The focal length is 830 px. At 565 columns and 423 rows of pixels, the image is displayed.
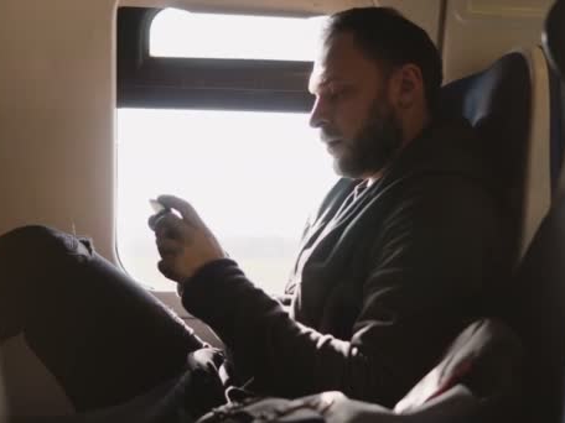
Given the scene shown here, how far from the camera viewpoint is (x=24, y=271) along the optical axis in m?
1.43

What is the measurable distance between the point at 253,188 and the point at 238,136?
13 cm

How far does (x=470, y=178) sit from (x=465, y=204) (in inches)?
2.8

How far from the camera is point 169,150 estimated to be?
5.97 ft

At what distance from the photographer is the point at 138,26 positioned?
5.66 ft

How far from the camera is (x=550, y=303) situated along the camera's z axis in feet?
3.52

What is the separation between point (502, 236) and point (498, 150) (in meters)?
0.19

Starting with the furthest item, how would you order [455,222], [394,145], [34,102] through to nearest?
[34,102]
[394,145]
[455,222]

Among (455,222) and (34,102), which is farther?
(34,102)

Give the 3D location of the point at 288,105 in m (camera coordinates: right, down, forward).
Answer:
(0.01, -0.23, 1.78)

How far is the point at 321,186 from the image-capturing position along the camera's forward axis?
188 cm

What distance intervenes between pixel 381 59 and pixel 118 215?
2.25 feet

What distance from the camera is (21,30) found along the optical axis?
5.44 ft

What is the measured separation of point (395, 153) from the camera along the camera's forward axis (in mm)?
1385

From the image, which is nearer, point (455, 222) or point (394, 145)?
point (455, 222)

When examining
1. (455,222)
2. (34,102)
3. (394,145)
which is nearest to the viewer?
(455,222)

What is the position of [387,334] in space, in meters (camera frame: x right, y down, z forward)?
(0.13, 0.16, 1.07)

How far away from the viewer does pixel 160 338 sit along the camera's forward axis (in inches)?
59.1

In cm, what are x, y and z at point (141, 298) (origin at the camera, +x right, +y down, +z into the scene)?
(-26, 16, 152)

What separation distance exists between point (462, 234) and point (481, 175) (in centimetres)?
15

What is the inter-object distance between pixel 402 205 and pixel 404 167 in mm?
112

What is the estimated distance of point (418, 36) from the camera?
143 cm

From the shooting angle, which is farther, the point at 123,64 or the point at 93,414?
the point at 123,64
